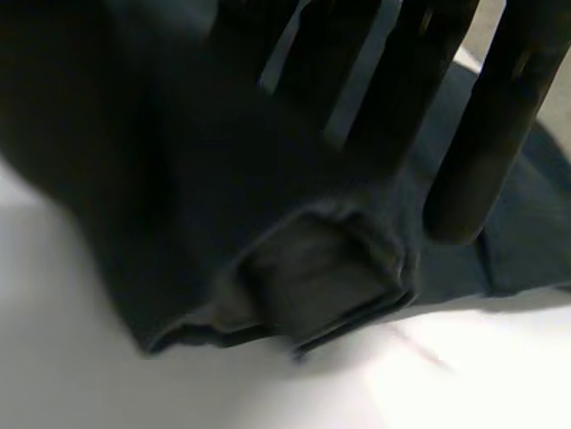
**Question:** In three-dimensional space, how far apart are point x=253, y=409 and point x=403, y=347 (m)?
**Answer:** About 0.073 meters

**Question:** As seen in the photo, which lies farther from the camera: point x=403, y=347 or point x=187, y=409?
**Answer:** Point x=403, y=347

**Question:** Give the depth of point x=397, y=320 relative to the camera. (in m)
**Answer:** About 0.198 meters

